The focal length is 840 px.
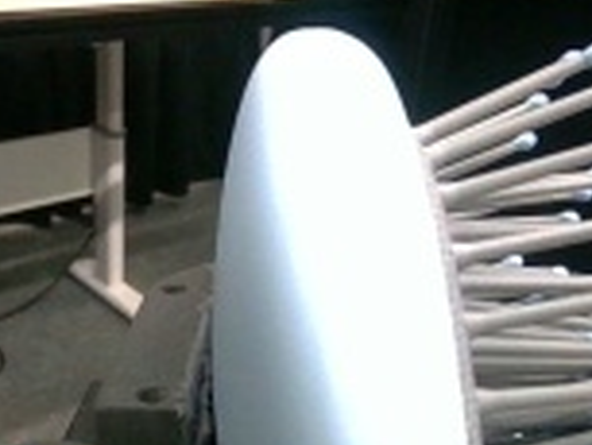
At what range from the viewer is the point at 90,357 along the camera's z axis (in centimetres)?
169.7

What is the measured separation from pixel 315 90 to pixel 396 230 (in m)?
0.02

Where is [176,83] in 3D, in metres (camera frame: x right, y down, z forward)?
(-0.312, -0.360, 2.232)

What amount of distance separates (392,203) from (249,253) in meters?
0.01

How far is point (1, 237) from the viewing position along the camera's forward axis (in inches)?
83.41

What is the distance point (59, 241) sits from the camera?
2124 mm

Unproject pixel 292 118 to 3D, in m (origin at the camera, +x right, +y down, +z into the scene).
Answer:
(0.000, -0.009, 0.078)

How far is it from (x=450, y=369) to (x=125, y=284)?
1.89 metres

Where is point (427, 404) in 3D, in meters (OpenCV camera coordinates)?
(0.010, 0.014, 0.065)

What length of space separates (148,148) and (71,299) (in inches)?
20.61

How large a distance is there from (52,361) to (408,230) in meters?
1.70

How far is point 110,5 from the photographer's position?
1125 mm

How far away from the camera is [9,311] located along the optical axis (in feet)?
5.97

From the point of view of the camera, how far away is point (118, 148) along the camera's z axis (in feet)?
5.81

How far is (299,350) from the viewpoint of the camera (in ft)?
0.22

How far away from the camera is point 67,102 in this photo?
5.937ft

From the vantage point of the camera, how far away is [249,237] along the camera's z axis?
7.4cm
